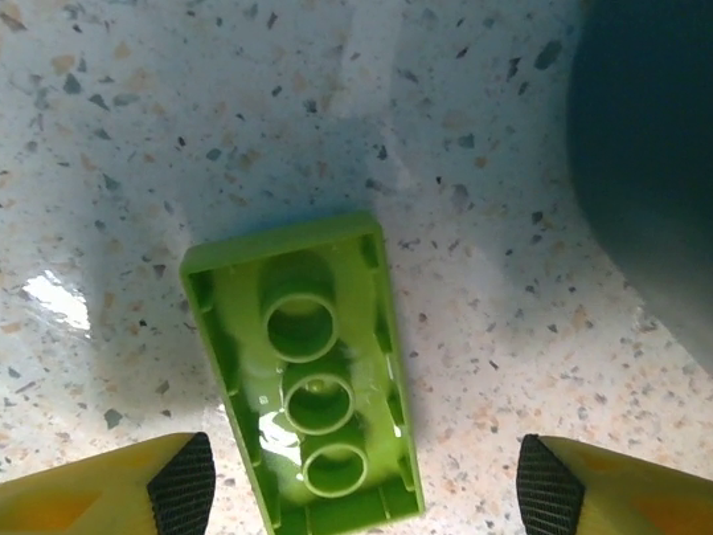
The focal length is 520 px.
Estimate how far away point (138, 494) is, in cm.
6.7
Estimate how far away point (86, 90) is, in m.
0.078
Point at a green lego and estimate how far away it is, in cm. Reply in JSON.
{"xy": [293, 302], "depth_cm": 8.7}
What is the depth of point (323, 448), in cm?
9.6
